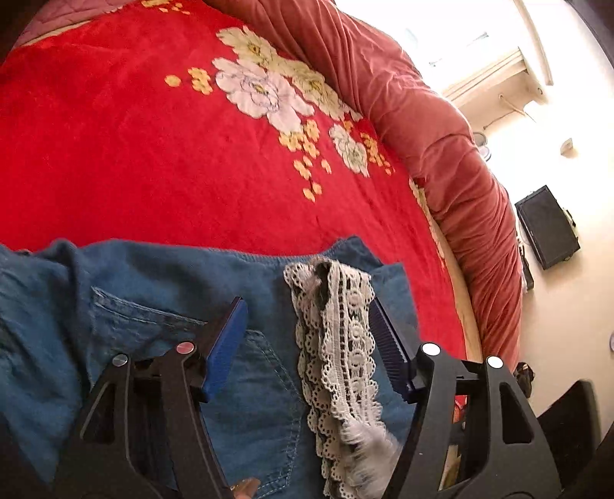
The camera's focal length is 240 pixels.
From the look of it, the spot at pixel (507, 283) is 60.2 centimetres from the camera.
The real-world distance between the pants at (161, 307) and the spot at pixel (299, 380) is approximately 8.6 centimetres.
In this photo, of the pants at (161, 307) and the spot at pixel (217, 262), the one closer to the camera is the pants at (161, 307).
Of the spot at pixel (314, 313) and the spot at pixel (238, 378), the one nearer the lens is the spot at pixel (238, 378).
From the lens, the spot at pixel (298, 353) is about 13.0 centimetres away.
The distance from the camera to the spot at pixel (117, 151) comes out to 10.6 centimetres.
